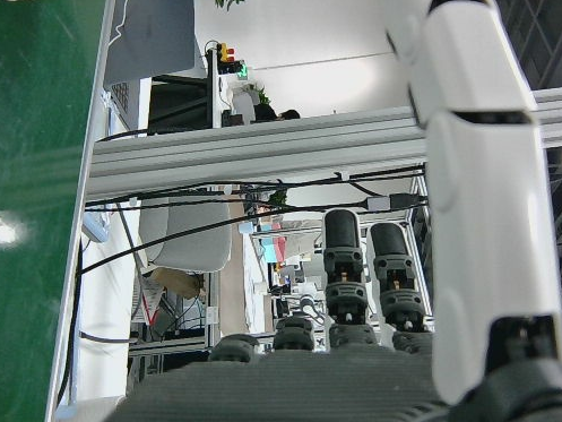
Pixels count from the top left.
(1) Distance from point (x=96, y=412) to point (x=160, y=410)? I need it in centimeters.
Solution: About 86.7 centimeters.
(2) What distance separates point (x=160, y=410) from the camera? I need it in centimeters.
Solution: About 10.9 centimeters.
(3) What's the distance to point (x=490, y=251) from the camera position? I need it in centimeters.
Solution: About 10.0 centimeters.
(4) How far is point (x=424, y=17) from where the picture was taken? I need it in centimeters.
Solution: About 12.7 centimeters.
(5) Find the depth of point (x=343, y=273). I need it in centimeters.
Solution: About 24.2 centimeters.
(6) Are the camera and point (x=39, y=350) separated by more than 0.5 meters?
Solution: No.
